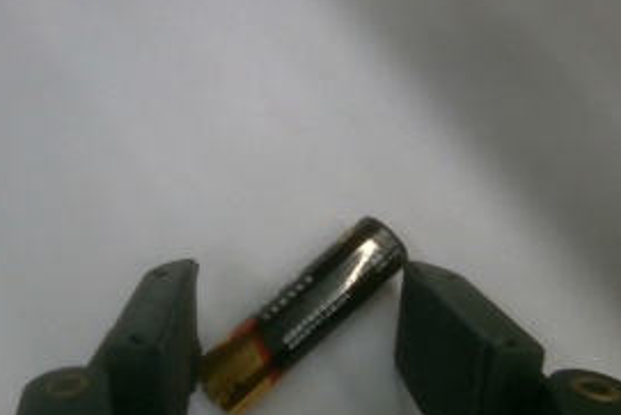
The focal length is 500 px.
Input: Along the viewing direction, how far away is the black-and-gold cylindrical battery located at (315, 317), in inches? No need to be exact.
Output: 4 in.
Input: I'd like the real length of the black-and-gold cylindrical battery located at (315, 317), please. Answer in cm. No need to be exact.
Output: 5 cm.
